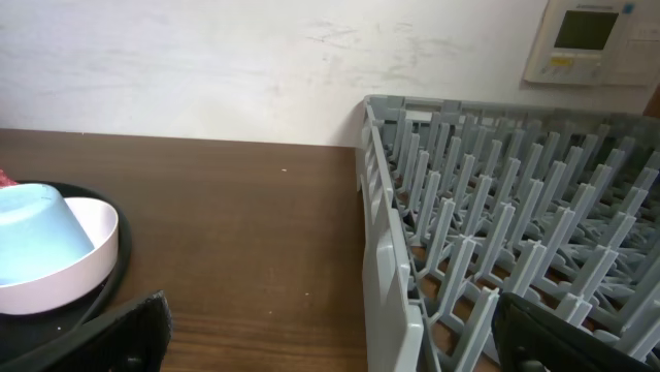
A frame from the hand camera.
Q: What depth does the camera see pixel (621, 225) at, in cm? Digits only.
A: 29
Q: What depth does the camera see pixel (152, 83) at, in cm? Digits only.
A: 57
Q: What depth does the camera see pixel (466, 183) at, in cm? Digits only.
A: 43
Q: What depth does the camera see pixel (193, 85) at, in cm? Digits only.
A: 57
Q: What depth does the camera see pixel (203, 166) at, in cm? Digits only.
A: 53
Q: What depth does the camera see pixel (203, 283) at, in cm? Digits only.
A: 32
